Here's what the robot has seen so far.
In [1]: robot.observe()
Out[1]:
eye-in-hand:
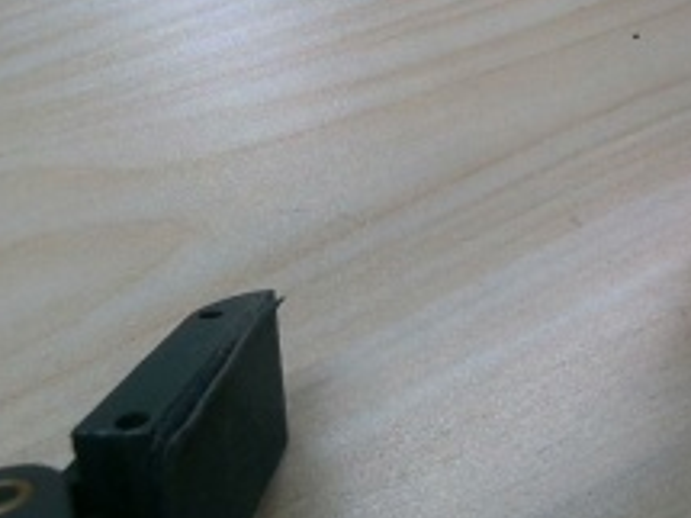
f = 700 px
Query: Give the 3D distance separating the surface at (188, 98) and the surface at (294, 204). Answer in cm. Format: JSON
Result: {"answer_cm": 3.6}
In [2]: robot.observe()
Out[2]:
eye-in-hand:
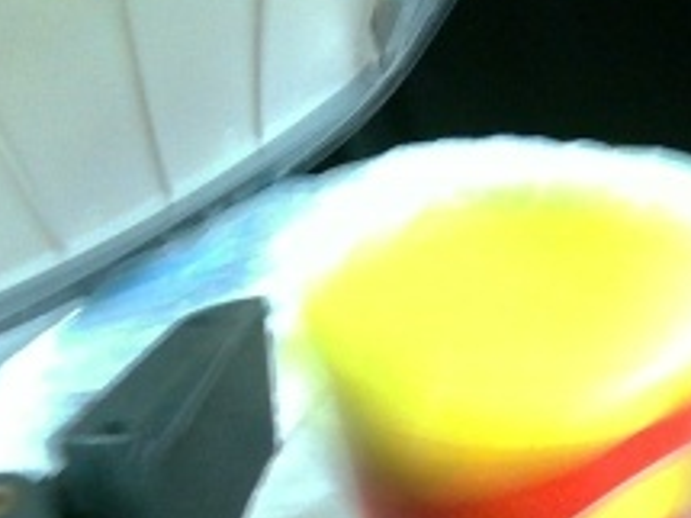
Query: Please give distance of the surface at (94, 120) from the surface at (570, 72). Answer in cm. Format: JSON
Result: {"answer_cm": 38.7}
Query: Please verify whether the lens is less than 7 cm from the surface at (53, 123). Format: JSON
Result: {"answer": false}
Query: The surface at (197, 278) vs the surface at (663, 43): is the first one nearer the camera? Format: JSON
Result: {"answer": true}
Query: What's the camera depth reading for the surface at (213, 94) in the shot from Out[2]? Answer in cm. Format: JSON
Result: {"answer_cm": 19.5}
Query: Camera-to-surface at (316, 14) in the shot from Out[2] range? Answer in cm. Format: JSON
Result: {"answer_cm": 19.5}
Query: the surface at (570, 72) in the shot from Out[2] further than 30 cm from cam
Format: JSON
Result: {"answer": true}
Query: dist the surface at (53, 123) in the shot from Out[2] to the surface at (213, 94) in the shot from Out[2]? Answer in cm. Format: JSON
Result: {"answer_cm": 4.3}
